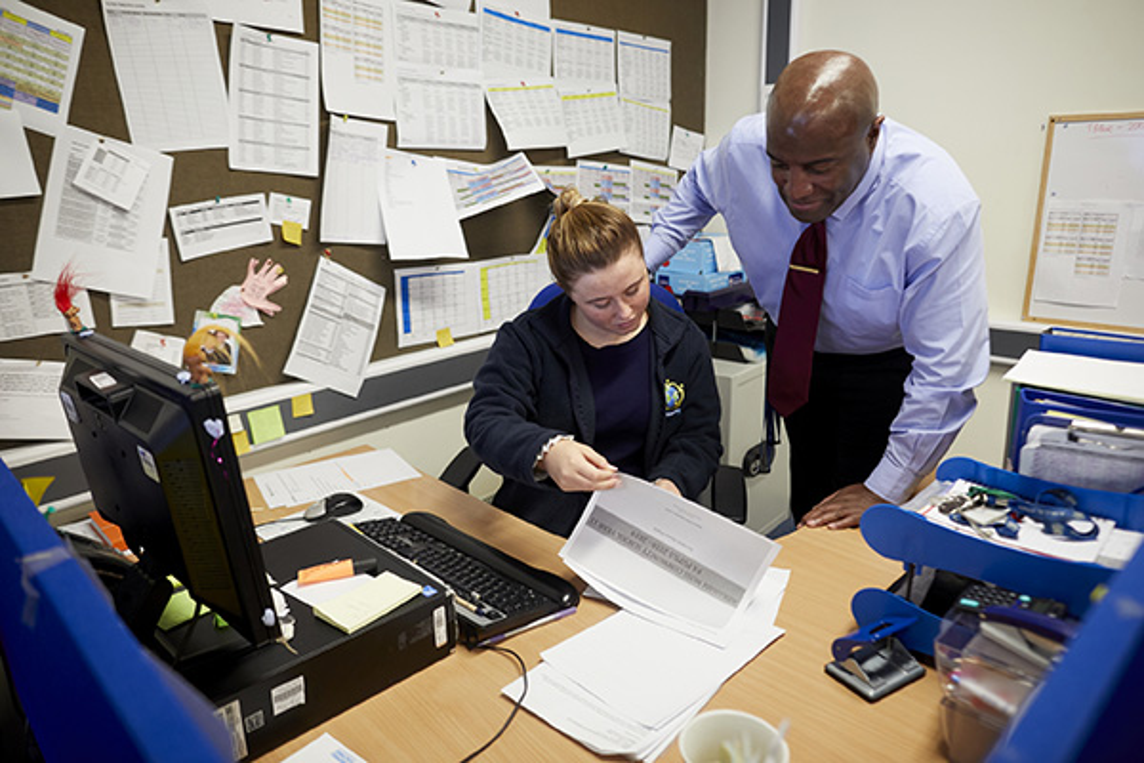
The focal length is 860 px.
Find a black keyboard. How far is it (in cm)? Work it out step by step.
Position in the image: (473, 575)
Endpoints: (355, 523), (572, 609)
Apparent size = √((572 − 355)² + (609 − 523)²) = 233 px
Actual size ≈ 33.1 cm
Depth = focal length × actual size ÷ apparent size = 860 × 33.1 ÷ 233 = 122.2 cm
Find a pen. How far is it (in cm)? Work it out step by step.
Position in the image: (527, 626)
Endpoints: (477, 645), (574, 609)
Apparent size = √((574 − 477)² + (645 − 609)²) = 103 px
Actual size ≈ 13.5 cm
Depth = focal length × actual size ÷ apparent size = 860 × 13.5 ÷ 103 = 112.7 cm
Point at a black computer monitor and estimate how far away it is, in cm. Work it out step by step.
Position in the image: (166, 477)
Endpoints: (86, 336), (262, 641)
Apparent size = √((262 − 86)² + (641 − 336)²) = 352 px
Actual size ≈ 36.6 cm
Depth = focal length × actual size ÷ apparent size = 860 × 36.6 ÷ 352 = 89.4 cm
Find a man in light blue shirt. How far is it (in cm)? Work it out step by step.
Position in the image: (866, 285)
Endpoints: (797, 60), (908, 494)
Apparent size = √((908 − 797)² + (494 − 60)²) = 448 px
Actual size ≈ 75.5 cm
Depth = focal length × actual size ÷ apparent size = 860 × 75.5 ÷ 448 = 144.9 cm
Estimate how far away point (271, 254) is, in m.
1.708
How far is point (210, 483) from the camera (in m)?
0.831
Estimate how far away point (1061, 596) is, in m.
0.906
